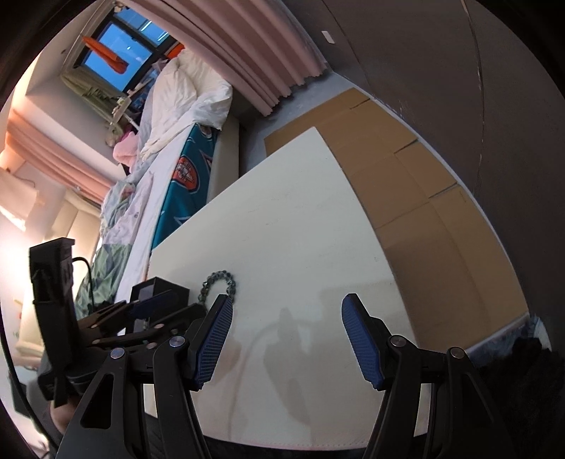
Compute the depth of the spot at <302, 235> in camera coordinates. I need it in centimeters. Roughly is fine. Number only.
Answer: 22
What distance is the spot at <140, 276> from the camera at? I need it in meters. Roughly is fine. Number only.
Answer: 0.44
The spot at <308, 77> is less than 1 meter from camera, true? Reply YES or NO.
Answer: NO
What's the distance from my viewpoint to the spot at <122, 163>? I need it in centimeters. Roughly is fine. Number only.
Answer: 160
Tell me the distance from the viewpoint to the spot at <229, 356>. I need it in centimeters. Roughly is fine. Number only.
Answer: 21
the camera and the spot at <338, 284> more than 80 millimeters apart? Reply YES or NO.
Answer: YES
